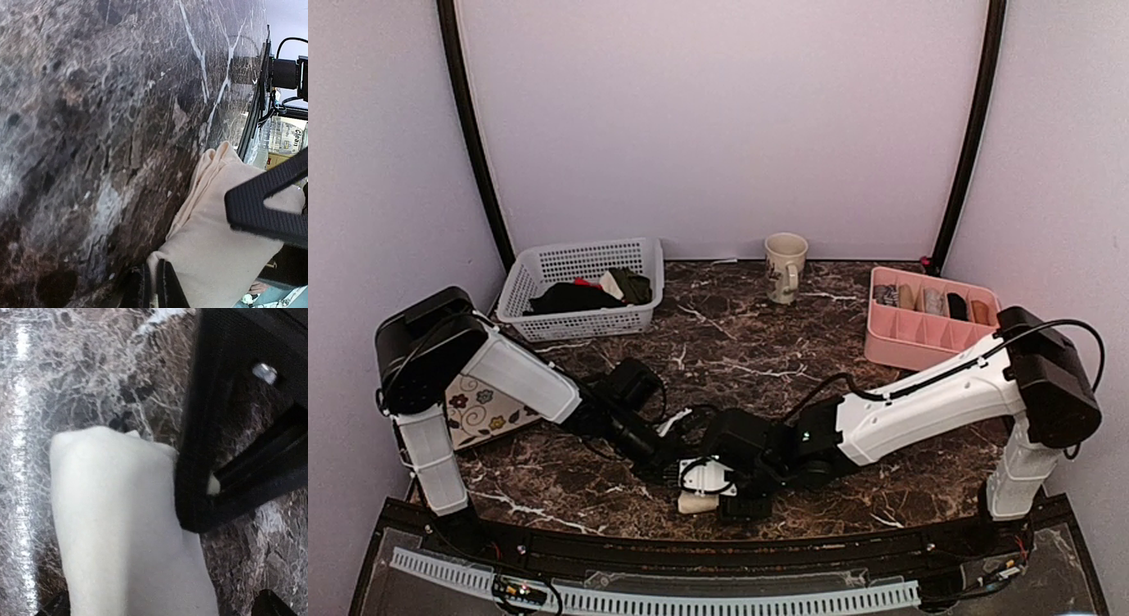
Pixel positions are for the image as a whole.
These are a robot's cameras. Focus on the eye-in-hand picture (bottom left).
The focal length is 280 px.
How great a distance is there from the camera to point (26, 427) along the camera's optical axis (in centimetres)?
10.1

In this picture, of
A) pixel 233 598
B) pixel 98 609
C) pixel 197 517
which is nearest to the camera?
pixel 98 609

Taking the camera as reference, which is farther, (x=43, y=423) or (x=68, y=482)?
(x=43, y=423)

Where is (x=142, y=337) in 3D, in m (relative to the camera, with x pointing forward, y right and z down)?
(0.111, -0.005, -0.053)

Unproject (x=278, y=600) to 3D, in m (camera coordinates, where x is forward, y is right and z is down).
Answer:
(0.081, 0.043, 0.047)

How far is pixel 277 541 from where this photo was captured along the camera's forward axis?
12.3 cm

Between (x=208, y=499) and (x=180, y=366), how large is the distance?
0.058 metres

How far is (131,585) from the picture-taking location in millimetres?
72

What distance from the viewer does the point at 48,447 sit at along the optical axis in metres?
0.103

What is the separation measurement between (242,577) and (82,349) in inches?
4.85

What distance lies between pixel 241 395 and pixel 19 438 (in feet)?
0.312

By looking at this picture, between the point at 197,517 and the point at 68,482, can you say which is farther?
the point at 197,517

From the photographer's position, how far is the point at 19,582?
9.9 centimetres

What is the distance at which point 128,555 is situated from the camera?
7.4 cm

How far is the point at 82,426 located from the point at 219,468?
5.9cm

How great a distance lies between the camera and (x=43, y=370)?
0.103 meters

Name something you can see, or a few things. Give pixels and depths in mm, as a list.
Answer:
- underwear [131, 559]: 74 mm

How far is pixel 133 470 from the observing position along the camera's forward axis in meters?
0.077
